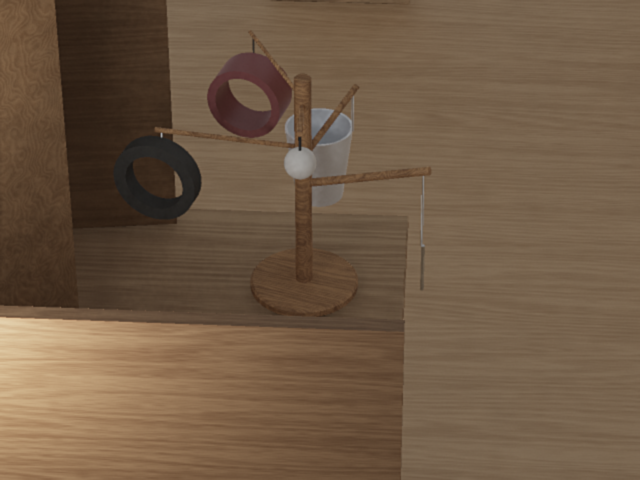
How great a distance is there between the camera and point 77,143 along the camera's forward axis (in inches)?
120.92

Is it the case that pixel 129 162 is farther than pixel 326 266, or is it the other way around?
pixel 326 266

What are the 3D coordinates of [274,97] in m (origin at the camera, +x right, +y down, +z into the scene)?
(-0.057, -0.180, 2.916)

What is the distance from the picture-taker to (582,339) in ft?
13.603

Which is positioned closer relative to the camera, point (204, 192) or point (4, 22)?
point (4, 22)

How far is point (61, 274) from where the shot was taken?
2826mm

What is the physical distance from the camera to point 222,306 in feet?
9.887

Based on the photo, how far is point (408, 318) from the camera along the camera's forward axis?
419.7 centimetres

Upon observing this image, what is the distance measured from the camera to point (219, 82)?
9.617ft

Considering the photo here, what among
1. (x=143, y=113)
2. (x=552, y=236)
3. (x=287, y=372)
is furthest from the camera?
(x=552, y=236)

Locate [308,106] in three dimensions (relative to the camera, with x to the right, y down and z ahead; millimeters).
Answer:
(-14, -166, 2874)

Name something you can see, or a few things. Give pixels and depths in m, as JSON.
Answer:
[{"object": "ball", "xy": [300, 163], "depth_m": 2.815}]

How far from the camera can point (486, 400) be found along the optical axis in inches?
157.82

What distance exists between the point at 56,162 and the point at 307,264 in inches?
16.73

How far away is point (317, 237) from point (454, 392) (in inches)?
37.72

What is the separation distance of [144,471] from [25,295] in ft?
1.298

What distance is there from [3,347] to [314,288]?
27.64 inches

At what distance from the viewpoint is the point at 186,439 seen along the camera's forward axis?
2.458 metres
